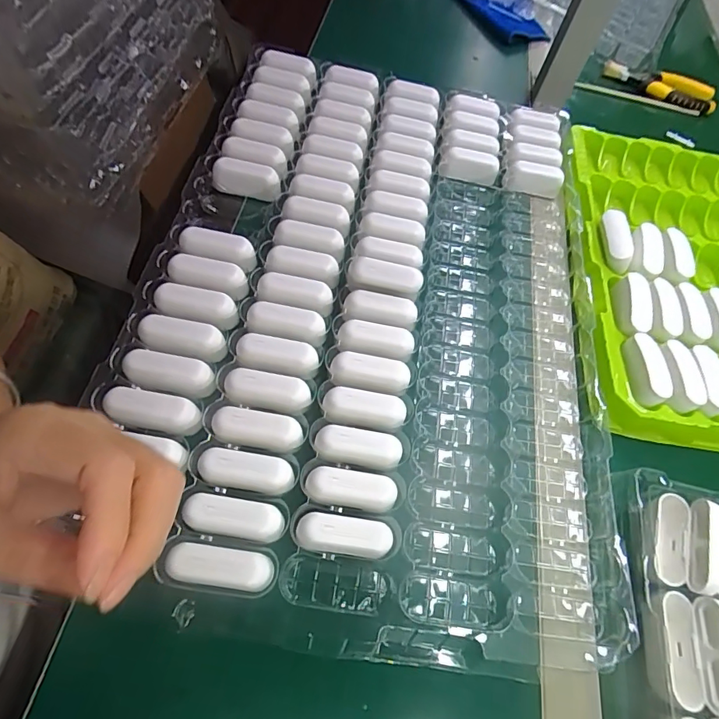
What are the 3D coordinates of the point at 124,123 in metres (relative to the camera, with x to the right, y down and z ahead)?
(-0.421, -0.424, 0.831)

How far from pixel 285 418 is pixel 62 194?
712 mm

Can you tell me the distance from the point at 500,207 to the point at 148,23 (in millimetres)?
759

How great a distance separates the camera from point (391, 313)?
0.38m

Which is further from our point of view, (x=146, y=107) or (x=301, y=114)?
(x=146, y=107)

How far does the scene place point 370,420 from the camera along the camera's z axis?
1.085ft

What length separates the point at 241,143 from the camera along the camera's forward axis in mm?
451

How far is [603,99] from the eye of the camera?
2.172 feet

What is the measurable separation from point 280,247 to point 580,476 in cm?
31.5

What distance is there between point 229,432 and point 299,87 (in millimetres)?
402

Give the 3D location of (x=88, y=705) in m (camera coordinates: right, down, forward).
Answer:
(-0.157, 0.201, 0.263)

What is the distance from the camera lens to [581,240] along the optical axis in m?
0.45

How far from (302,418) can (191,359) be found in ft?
0.31

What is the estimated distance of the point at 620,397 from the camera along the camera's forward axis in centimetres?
36.5

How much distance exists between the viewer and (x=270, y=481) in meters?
0.30

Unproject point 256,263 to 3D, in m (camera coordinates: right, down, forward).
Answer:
(-0.088, -0.083, 0.391)

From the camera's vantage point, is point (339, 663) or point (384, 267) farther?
point (384, 267)

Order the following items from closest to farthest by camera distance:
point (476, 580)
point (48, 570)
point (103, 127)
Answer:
point (48, 570) → point (476, 580) → point (103, 127)

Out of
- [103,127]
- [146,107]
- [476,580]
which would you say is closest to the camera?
[476,580]

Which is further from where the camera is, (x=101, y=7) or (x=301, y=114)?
(x=101, y=7)

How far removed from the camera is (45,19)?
1.986ft

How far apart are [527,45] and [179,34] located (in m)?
0.71

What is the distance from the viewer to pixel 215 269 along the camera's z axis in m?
0.38
